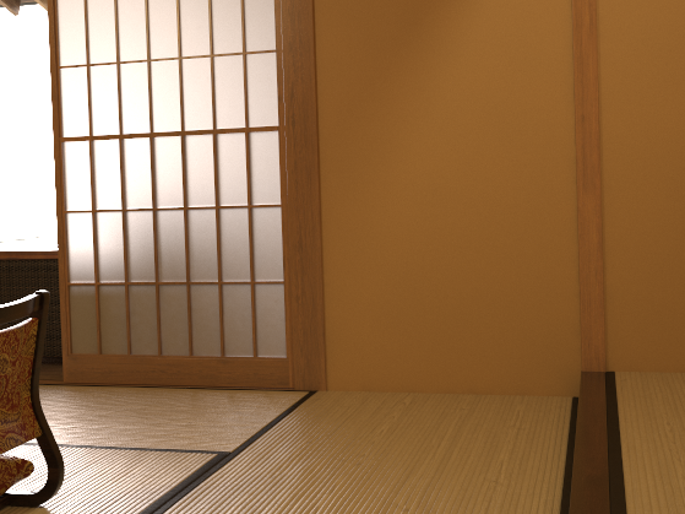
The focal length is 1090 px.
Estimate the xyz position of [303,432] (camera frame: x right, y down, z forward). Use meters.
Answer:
(-0.13, 0.55, 3.47)

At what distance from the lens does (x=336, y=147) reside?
4.07 metres

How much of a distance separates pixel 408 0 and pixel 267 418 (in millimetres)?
1583

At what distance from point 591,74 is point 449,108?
499 millimetres

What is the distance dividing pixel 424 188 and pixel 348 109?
0.41 metres

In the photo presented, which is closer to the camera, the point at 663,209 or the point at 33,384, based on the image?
the point at 33,384

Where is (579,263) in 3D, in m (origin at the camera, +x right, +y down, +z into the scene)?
(0.82, 0.02, 3.90)

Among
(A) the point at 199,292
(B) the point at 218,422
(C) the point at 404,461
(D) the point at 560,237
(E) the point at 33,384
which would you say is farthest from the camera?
(A) the point at 199,292

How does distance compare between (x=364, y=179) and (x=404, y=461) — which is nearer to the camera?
(x=404, y=461)

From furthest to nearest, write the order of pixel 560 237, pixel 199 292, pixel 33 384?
pixel 199 292
pixel 560 237
pixel 33 384

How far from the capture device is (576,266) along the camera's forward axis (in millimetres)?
3908

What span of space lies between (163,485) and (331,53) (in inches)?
72.4

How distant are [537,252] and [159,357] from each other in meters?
1.52

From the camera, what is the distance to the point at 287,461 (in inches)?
122

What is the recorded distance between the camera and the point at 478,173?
13.0 ft

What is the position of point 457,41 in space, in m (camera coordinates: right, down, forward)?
(0.41, -0.78, 3.93)

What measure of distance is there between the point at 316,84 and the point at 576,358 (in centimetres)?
136

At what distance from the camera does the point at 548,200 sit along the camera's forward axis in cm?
391

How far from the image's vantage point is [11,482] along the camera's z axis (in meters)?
2.69

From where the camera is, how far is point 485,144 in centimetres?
394

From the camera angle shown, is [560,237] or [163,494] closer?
[163,494]

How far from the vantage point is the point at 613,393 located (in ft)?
11.6

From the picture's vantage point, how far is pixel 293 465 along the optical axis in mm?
3075
